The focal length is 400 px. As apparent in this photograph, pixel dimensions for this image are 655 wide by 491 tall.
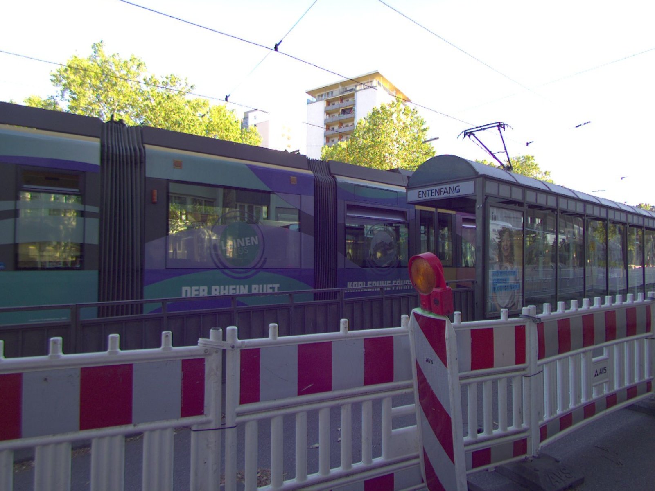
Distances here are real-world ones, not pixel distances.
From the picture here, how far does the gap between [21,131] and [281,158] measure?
378cm

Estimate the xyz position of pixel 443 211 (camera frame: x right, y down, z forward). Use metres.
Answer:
(2.76, -0.77, 9.75)

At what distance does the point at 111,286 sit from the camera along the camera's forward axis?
17.5 ft

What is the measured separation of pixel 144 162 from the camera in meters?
5.61

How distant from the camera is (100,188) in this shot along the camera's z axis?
536 centimetres

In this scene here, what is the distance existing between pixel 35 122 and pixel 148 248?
2.06 meters

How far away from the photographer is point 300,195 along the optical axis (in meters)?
7.26

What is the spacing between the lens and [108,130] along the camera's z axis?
5.56 meters

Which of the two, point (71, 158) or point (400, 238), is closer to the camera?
point (71, 158)

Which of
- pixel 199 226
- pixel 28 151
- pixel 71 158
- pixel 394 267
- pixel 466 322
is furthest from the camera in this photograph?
pixel 394 267

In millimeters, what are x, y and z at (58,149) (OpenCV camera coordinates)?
(-3461, -1188, 5054)

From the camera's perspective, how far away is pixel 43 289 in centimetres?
490

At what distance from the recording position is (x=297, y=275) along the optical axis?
7173 mm

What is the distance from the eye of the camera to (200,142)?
20.8 feet

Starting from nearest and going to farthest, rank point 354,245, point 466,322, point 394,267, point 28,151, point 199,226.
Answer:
point 28,151 → point 199,226 → point 466,322 → point 354,245 → point 394,267

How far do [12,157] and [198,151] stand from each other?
2.37 meters

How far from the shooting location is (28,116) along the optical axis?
16.5 ft

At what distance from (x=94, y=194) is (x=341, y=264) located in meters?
4.29

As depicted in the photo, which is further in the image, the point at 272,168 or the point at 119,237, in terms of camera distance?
the point at 272,168

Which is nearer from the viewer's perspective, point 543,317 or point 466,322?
point 466,322

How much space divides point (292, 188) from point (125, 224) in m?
2.82

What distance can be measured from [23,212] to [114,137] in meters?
1.52

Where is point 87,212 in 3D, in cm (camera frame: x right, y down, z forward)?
(-320, -43, 525)
